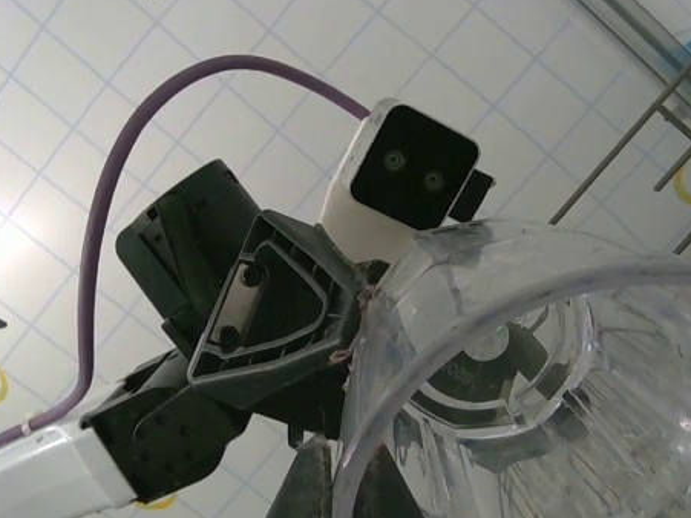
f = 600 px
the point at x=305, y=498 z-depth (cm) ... 7.3
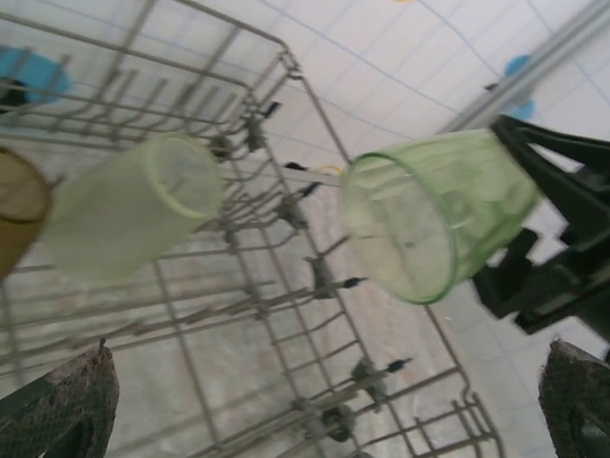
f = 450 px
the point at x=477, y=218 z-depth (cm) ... 20.5
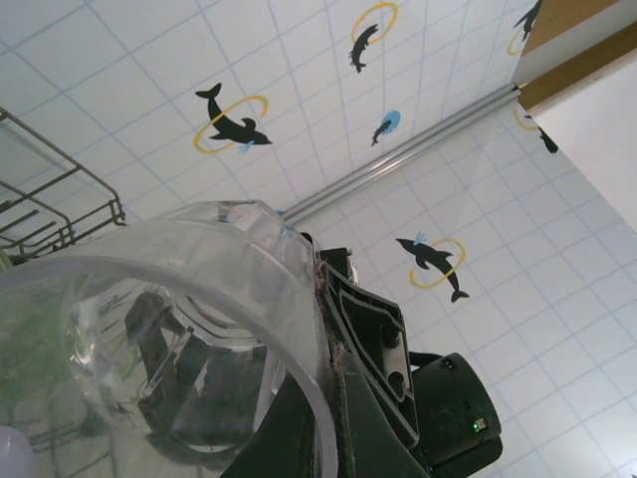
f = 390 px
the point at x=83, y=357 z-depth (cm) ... 13.0
